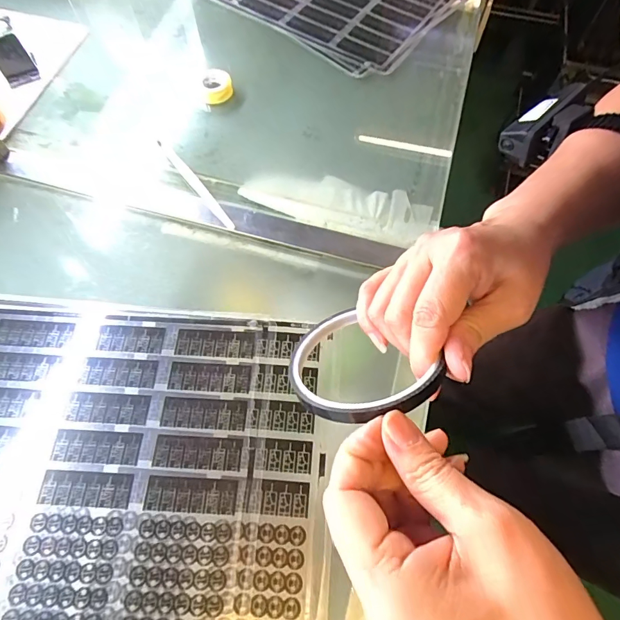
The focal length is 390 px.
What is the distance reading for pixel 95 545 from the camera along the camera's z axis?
0.929 ft

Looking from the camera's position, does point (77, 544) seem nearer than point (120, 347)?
Yes

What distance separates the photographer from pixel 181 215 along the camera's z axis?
15.81 inches

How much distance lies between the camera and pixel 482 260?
7.61 inches

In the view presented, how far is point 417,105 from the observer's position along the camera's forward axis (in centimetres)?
48.2

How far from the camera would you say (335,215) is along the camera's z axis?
40.8 centimetres

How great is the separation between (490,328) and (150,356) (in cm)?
27.0

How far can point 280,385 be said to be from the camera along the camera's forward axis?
0.330 metres

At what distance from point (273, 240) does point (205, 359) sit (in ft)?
0.439

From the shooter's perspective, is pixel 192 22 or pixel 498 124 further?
pixel 498 124

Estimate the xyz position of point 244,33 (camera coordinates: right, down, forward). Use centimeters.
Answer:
(-8.7, -36.8, 52.2)

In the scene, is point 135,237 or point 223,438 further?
point 135,237

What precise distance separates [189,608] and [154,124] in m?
0.461

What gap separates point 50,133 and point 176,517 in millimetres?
438

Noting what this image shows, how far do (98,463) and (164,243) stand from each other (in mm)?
206

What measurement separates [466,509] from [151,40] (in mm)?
666

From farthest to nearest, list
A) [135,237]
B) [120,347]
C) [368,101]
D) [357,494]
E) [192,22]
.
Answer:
[192,22] > [368,101] > [135,237] > [120,347] > [357,494]

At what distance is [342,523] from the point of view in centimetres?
15.7

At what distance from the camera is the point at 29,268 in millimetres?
680

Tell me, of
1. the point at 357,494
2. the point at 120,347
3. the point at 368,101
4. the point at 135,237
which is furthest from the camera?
the point at 368,101

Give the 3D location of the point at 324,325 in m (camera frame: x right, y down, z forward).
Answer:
(0.009, 0.009, 0.247)

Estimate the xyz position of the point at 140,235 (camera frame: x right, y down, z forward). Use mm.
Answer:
(-169, -74, 391)

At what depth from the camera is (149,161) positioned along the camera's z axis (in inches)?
17.29
